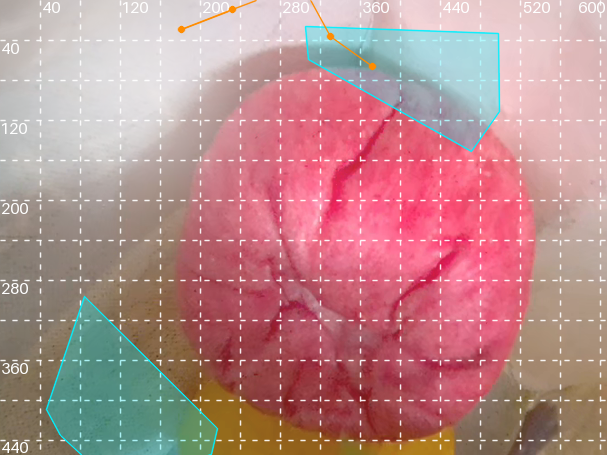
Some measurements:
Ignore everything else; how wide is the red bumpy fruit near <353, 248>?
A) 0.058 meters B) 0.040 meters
A)

